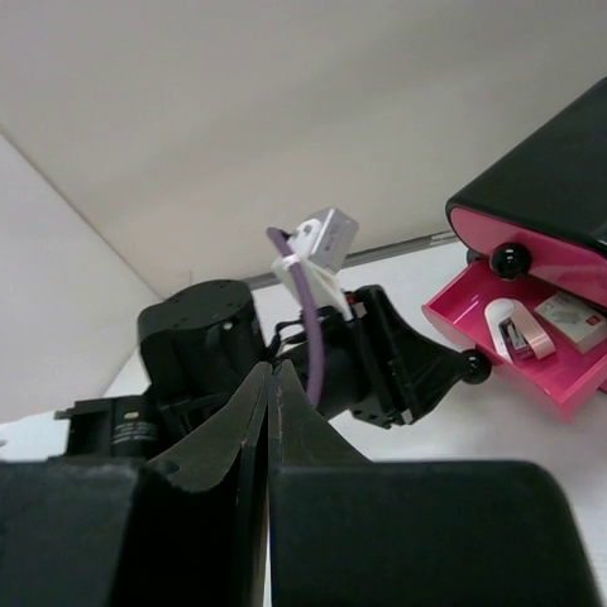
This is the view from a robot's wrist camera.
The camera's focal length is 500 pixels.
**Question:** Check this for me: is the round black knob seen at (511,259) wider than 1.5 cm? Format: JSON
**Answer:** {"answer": true}

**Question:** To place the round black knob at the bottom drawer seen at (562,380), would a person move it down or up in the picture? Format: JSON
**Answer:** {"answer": "down"}

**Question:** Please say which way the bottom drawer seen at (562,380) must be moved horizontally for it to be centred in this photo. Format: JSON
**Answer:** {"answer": "left"}

